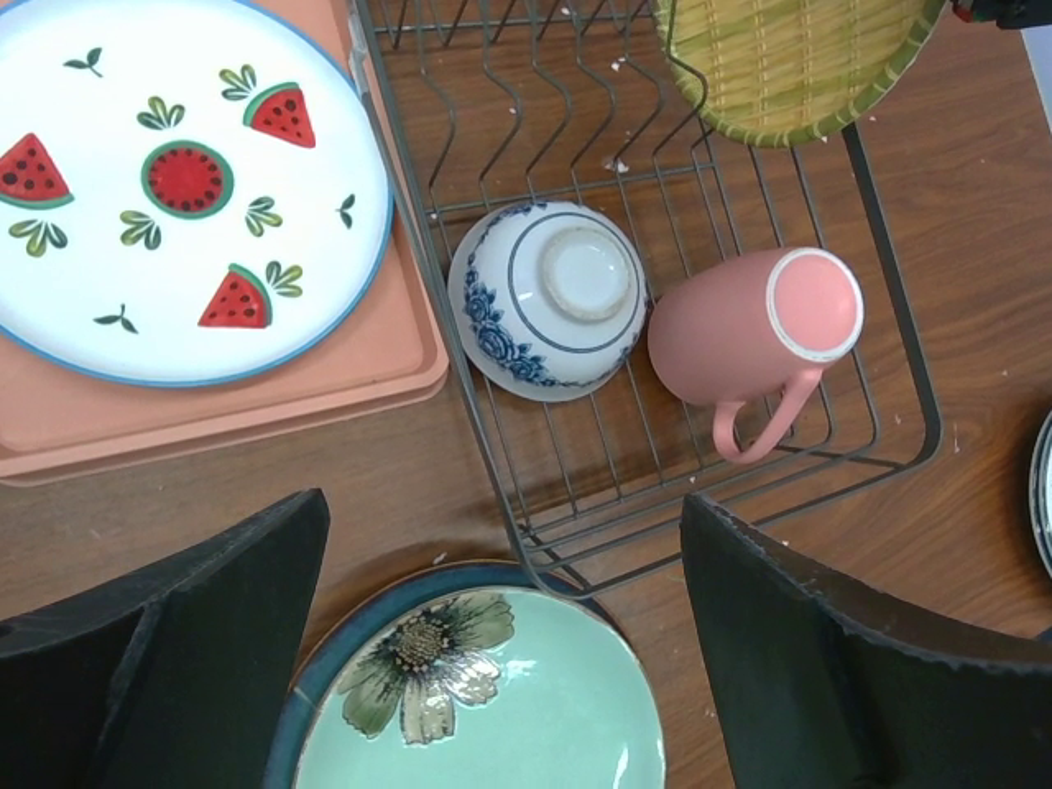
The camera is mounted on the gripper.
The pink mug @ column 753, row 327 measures 0.082 m across.
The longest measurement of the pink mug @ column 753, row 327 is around 0.118 m.
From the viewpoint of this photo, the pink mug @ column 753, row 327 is 0.311 m away.
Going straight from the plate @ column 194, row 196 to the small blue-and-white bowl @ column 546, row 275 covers 0.182 m.
